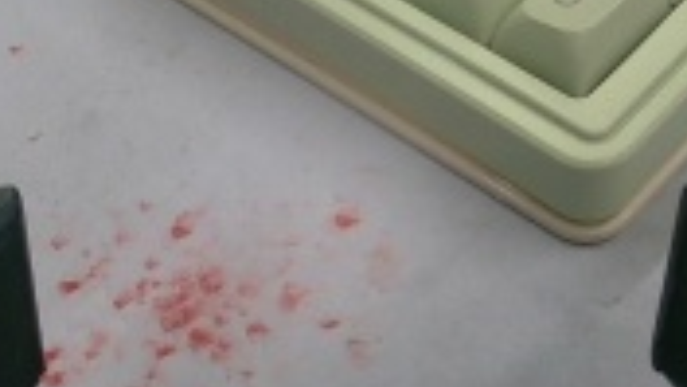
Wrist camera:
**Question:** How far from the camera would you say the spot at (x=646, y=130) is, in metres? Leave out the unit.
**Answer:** 0.13

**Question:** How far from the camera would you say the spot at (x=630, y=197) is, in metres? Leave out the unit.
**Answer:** 0.14

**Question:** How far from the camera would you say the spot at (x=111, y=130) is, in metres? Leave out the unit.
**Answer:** 0.18

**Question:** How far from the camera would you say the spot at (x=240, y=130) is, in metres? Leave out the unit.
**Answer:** 0.17

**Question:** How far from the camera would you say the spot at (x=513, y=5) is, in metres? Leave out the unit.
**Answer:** 0.14

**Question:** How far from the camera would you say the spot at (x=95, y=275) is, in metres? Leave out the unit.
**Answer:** 0.16

